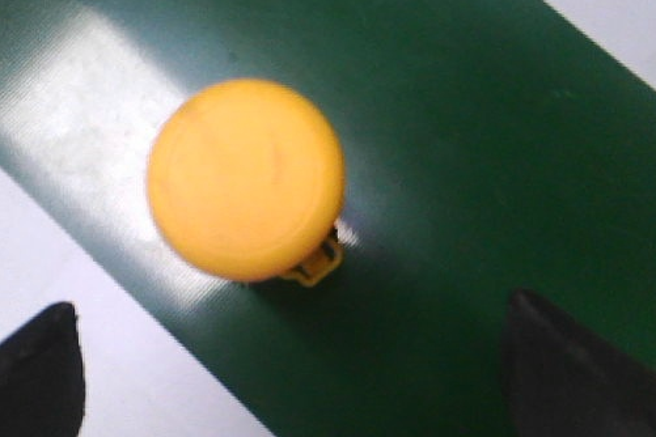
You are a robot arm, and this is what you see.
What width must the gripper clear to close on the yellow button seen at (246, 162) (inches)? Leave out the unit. 1.3
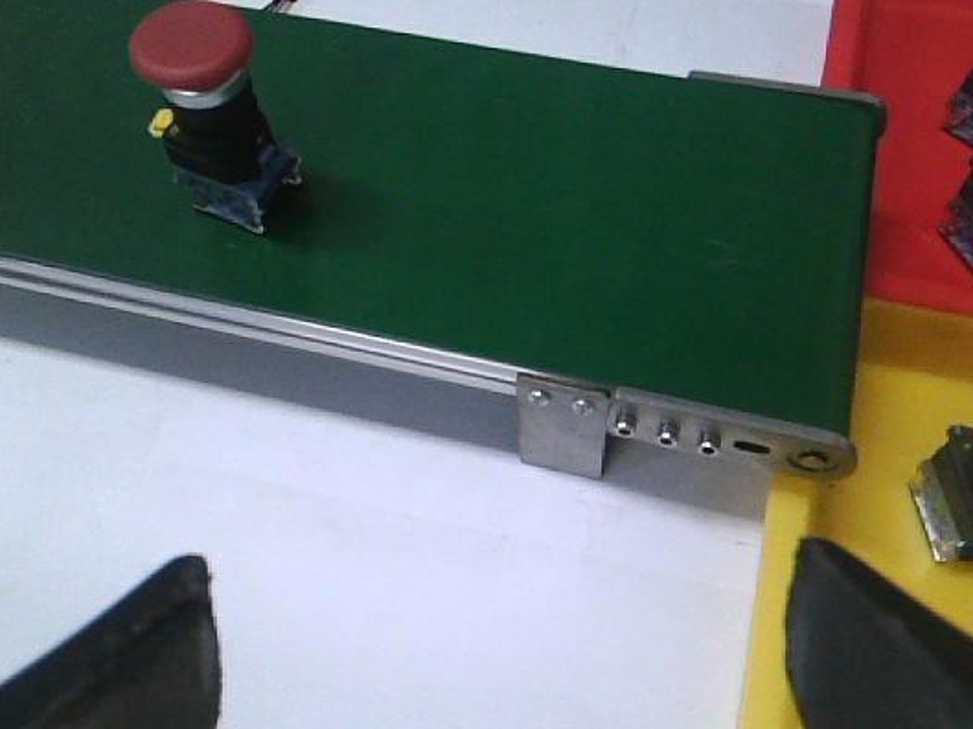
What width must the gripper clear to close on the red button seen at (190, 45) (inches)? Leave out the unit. 1.5
